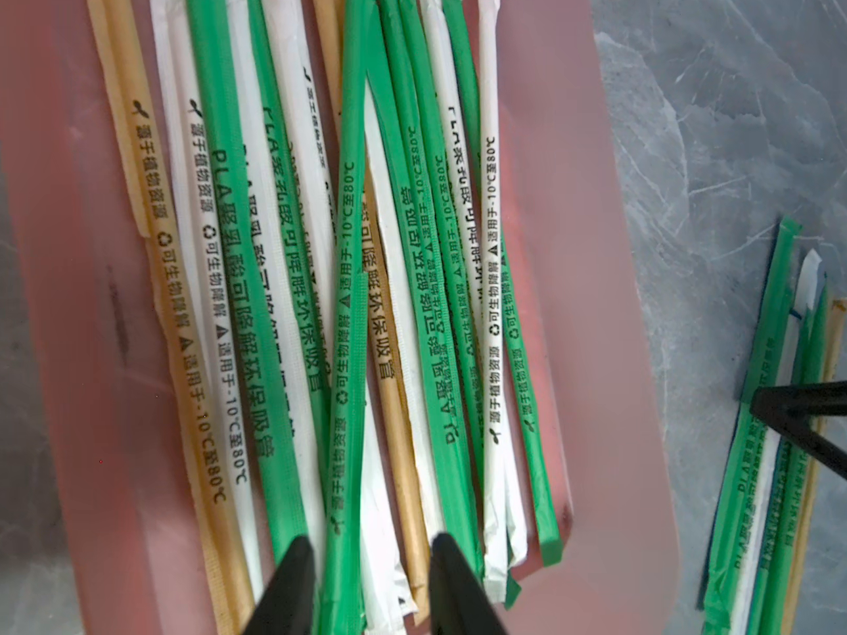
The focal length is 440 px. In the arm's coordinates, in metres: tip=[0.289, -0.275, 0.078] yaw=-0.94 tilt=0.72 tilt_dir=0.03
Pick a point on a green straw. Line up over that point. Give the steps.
Green straw: pixel (351, 330)
Spot straight below the gripper: (306, 494)
Error right in the image ≈ 0.011 m
Error up in the image ≈ 0.049 m
Image right, in the arm's axes = (cos(yaw), sin(yaw)) = (cos(-0.94), sin(-0.94)) = (0.590, -0.808)
Image up, in the arm's axes = (-sin(yaw), cos(yaw)) = (0.808, 0.590)
Move = error right · image right + error up · image up = 0.011 · (0.590, -0.808) + 0.049 · (0.808, 0.590) = (0.046, 0.020) m
New position = tip + move = (0.289, -0.275) + (0.046, 0.020) = (0.335, -0.255) m
Length of the move = √(0.046² + 0.020²) = 0.050 m
Lined up before moving (within 0.02 m)? 0.050 ≥ 0.02, so no
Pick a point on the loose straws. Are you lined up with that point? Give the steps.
Loose straws: pixel (759, 468)
Spot straight below the gripper: (306, 494)
Error right in the image ≈ 0.281 m
Error up in the image ≈ -0.021 m, ignoring height (the point only appears above the landing spot because of the viewpoint)
Image right, in the arm's axes = (cos(yaw), sin(yaw)) = (cos(-0.94), sin(-0.94)) = (0.590, -0.808)
Image up, in the arm's axes = (-sin(yaw), cos(yaw)) = (0.808, 0.590)
Move = error right · image right + error up · image up = 0.281 · (0.590, -0.808) + (-0.021) · (0.808, 0.590) = (0.149, -0.239) m
New position = tip + move = (0.289, -0.275) + (0.149, -0.239) = (0.438, -0.514) m
Length of the move = √(0.149² + (-0.239)²) = 0.282 m
Lined up (within 0.02 m)? 0.282 ≥ 0.02, so no
